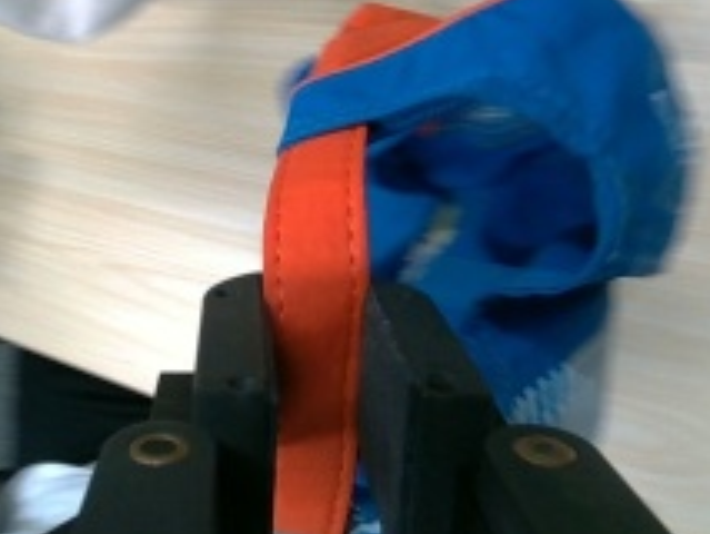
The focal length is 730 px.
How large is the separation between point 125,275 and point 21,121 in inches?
4.85

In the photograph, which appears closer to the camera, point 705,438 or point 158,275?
point 705,438

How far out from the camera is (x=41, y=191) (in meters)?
0.43

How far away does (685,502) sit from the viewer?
323mm

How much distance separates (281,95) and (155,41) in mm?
86

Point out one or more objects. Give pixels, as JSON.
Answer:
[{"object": "blue crown", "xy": [525, 141]}]

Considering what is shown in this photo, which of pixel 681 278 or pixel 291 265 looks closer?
pixel 291 265

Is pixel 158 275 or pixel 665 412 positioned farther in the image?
pixel 158 275

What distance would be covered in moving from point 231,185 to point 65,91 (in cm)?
13.0

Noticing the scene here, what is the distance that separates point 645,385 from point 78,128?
330 millimetres

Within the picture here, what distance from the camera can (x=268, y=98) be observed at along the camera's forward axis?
14.79 inches

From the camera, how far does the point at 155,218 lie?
0.40 metres

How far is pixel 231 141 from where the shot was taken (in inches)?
15.13

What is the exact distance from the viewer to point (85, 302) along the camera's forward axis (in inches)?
16.75

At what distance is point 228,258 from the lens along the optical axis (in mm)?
390

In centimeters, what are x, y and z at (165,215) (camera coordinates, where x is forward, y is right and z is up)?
(40.1, -10.8, 2.9)

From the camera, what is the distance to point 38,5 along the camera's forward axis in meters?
0.24

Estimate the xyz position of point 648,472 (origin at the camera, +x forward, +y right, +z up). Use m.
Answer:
(0.327, 0.123, -0.088)
